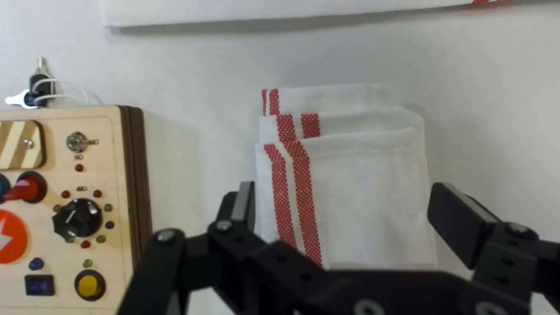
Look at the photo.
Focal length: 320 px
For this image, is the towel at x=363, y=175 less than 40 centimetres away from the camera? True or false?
True
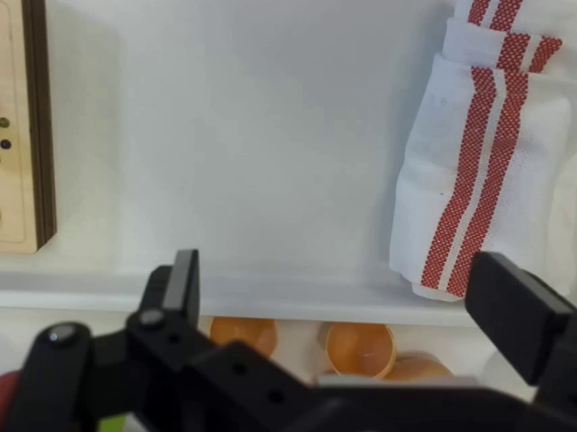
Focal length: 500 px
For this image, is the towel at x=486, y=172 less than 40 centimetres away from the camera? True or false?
True
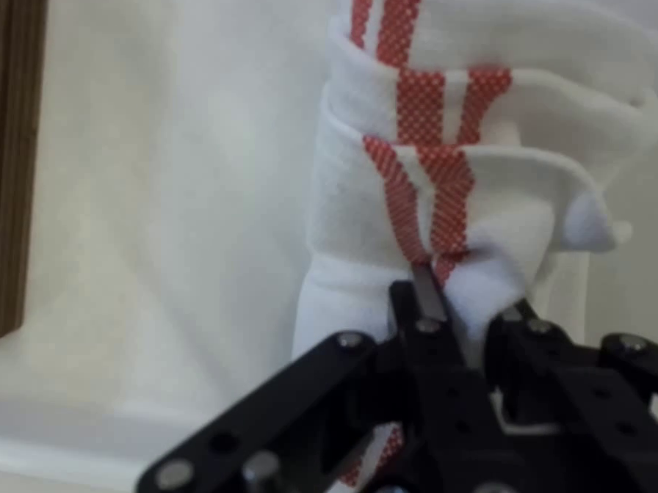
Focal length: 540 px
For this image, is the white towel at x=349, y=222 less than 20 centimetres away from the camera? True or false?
True
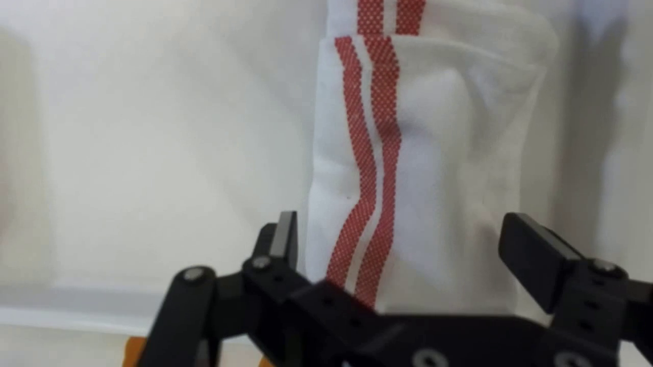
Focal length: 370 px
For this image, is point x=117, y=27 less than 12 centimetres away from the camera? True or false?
False
